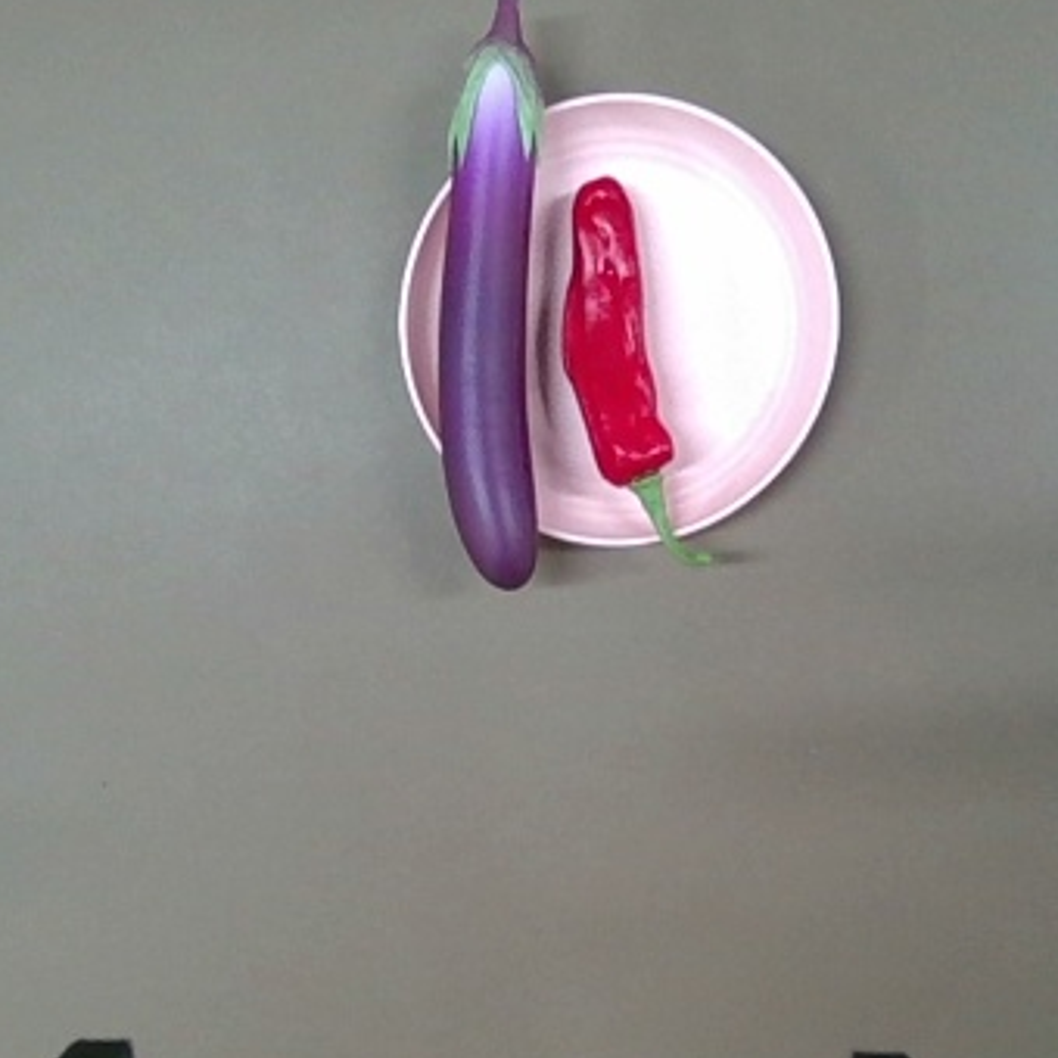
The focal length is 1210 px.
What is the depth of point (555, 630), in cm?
59.7
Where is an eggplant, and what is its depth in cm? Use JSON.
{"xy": [486, 340], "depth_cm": 51.5}
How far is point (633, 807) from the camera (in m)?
0.609
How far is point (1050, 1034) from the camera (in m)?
0.611
